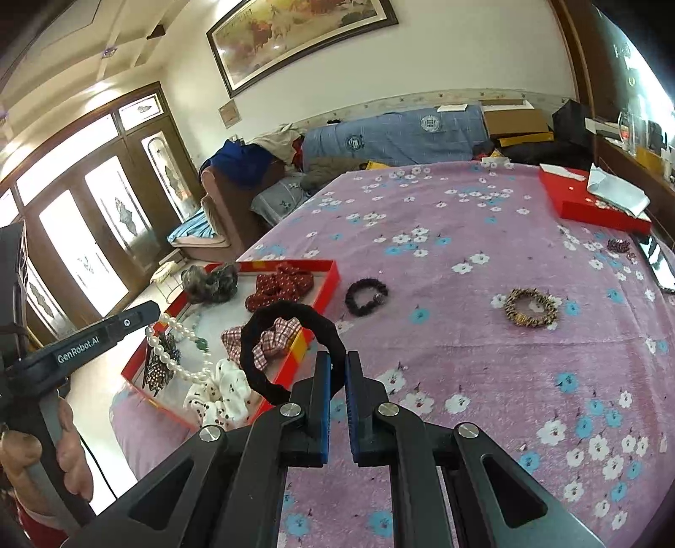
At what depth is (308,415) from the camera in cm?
7.7

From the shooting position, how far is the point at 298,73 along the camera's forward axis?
164.8 centimetres

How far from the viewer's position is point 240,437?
0.067 m

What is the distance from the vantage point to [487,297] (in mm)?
255

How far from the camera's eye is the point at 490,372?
0.192 m

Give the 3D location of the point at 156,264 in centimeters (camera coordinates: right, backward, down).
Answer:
(-242.8, -295.9, -35.9)

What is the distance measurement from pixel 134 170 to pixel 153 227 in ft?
2.841

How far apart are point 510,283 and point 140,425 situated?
0.503 metres

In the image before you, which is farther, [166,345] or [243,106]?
[243,106]

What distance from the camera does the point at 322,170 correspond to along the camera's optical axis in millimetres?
1761

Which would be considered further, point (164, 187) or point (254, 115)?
point (164, 187)

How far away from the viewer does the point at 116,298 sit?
2.505 m

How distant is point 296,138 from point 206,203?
933mm

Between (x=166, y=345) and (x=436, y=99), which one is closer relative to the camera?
(x=166, y=345)

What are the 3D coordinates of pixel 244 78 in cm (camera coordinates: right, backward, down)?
(-90.6, -185.0, -216.6)

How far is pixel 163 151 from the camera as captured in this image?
2676 mm

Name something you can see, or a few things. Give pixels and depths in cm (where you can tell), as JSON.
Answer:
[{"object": "pearl bracelet", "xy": [179, 352]}, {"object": "purple cloth", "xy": [464, 358], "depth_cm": 21.3}, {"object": "black scrunchie", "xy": [291, 350], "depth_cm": 24.7}, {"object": "dark bracelet", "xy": [366, 297]}, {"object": "leopard scrunchie", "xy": [530, 312], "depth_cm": 22.0}]

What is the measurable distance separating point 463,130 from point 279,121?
68.30 inches
